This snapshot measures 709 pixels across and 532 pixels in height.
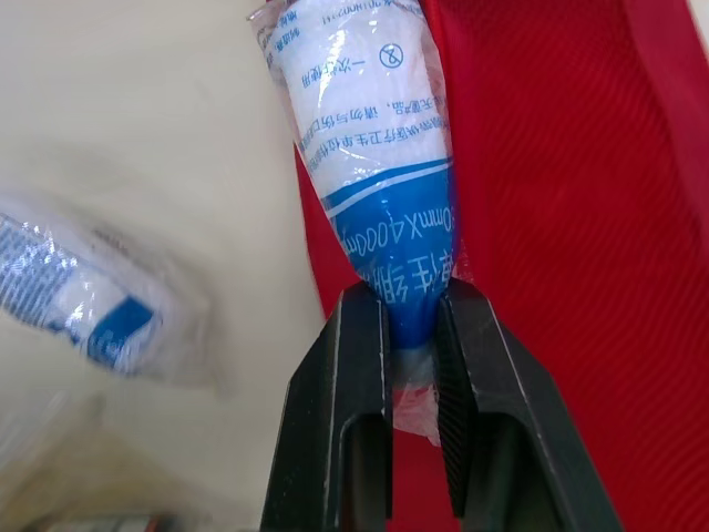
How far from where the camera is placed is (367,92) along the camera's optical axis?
0.083 meters

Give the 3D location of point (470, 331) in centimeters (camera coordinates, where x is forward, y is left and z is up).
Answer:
(7.0, -1.8, -1.1)

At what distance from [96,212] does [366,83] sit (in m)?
0.105

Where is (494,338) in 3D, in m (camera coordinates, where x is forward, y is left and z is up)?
(0.069, -0.022, -0.012)

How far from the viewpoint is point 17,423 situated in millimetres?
128

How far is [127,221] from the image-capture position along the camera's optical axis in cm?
13.9

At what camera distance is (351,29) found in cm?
8.5

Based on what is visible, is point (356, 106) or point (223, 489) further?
point (223, 489)

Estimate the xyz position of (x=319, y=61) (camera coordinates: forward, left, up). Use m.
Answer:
(0.085, 0.008, 0.040)

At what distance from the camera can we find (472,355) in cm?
6.5

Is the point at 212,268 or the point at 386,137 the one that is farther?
the point at 212,268

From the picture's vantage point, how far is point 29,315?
0.112 m

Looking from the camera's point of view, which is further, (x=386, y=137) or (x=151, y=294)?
(x=151, y=294)

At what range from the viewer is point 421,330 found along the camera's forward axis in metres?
0.080

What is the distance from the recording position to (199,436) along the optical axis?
0.439ft

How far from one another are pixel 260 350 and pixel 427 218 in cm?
8.1

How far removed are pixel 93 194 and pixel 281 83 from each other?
0.088 m

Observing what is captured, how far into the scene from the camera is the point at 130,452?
0.131 m

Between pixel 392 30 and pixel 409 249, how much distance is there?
4.5 centimetres

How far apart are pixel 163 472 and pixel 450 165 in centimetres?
12.3

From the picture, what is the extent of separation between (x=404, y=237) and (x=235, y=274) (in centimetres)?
7.7
